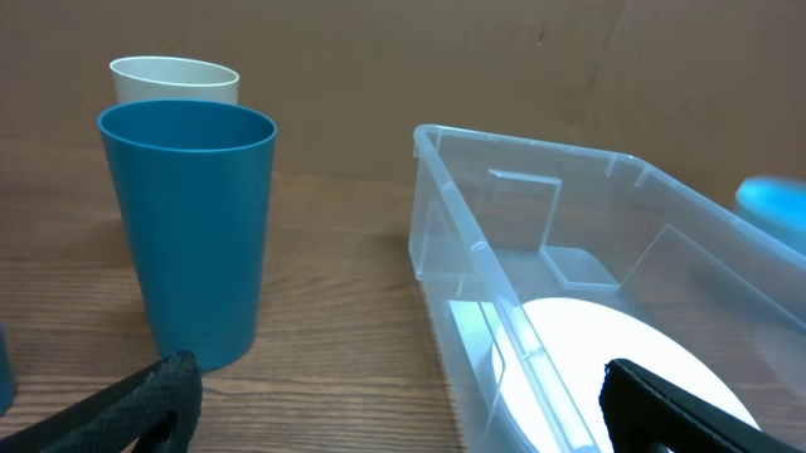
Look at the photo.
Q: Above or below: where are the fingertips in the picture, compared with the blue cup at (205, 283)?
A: below
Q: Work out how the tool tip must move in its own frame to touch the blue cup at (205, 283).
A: 4.6 inches left, 2.5 inches down, 5.2 inches forward
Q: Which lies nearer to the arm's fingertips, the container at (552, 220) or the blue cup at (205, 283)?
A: the blue cup
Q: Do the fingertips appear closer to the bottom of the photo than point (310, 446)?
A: no
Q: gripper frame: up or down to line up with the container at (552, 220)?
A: down
